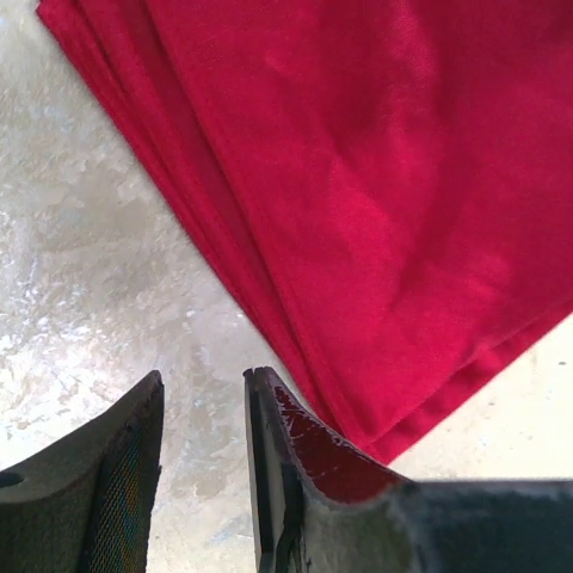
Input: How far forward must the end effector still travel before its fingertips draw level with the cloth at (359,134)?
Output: about 9.2 cm
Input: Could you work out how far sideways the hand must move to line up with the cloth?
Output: right 5.3 cm
